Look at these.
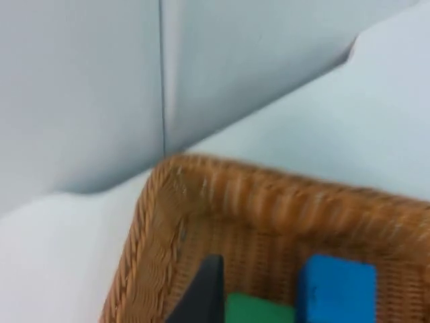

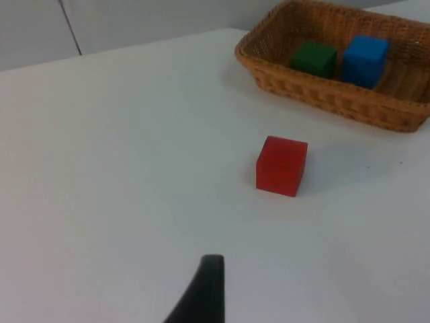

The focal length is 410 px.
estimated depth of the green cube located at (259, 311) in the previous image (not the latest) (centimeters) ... 30
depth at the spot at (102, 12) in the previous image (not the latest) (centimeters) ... 28
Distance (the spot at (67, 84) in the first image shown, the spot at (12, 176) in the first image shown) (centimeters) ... 10
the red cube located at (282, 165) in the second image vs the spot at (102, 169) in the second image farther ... spot at (102, 169) in the second image
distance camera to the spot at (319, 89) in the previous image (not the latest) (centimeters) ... 49
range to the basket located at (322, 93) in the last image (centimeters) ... 56
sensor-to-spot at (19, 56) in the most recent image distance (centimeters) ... 71
